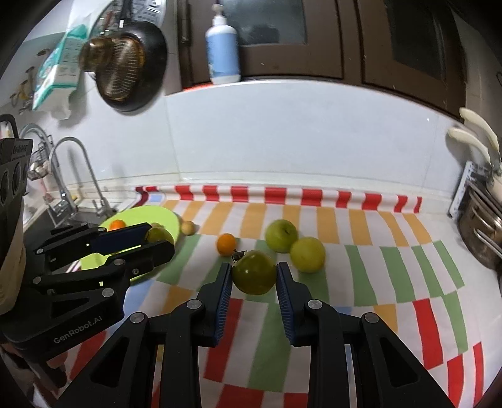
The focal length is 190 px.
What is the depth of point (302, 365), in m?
0.16
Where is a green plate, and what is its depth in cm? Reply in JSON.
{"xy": [149, 214], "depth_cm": 38.2}
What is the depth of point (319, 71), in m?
0.30
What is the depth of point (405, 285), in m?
0.21
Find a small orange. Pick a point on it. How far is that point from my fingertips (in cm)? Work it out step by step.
Where the fingertips would meet: pixel (255, 269), depth ≈ 12.9 cm
Small orange: pixel (227, 243), depth ≈ 28.8 cm
Forward = object depth − fingertip depth = 28.8 − 12.9 = 15.9 cm
Right of the fingertips ≈ -4.1 cm
Down from the fingertips ≈ 0.4 cm
Total distance = √(forward² + right² + down²) = √(15.9² + (-4.1)² + 0.4²) = 16.4 cm
